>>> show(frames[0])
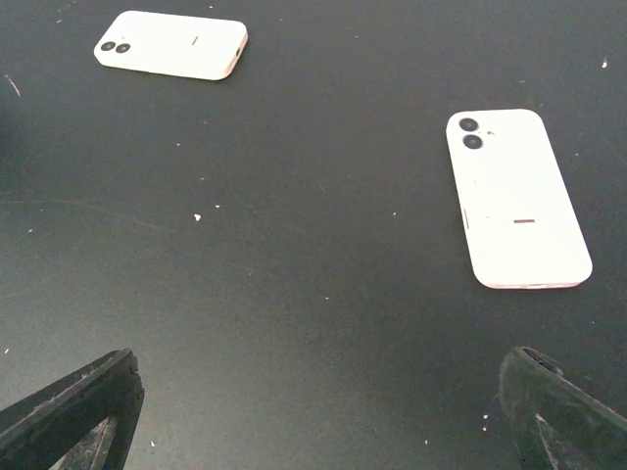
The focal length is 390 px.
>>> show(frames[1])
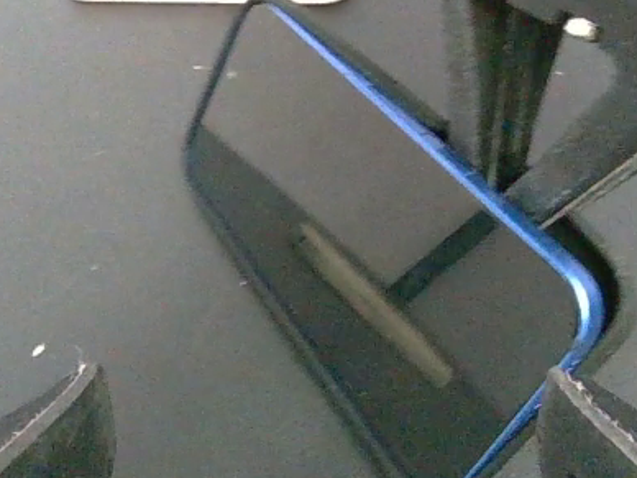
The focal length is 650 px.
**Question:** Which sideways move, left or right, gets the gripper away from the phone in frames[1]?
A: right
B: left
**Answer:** B

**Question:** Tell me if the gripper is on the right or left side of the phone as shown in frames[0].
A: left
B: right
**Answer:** A

